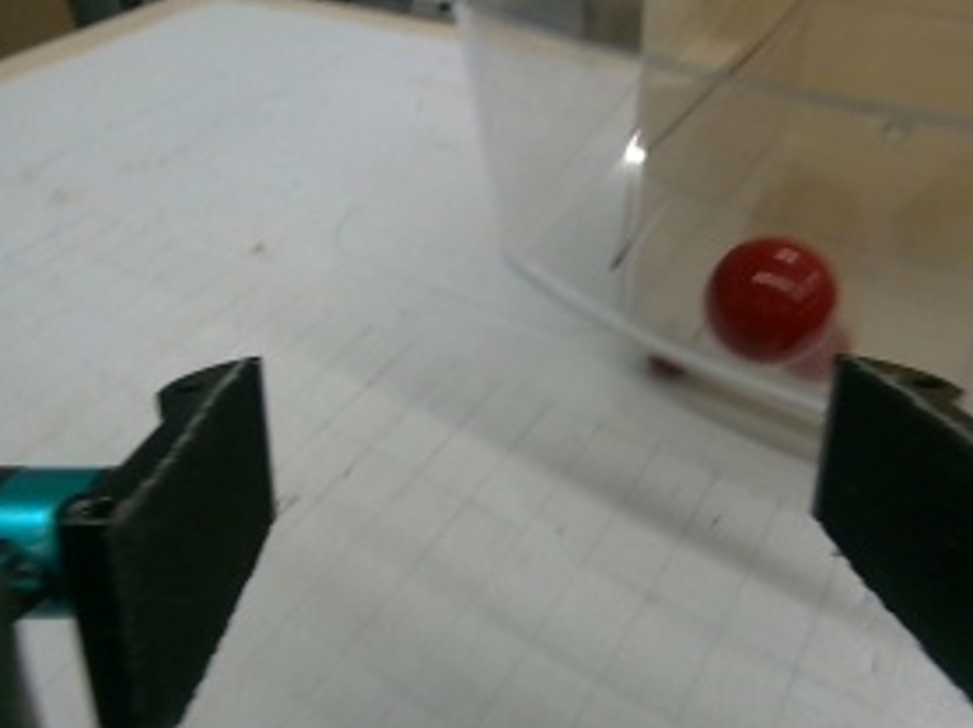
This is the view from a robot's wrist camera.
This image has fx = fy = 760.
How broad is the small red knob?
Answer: 0.031 m
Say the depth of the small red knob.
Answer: 0.185 m
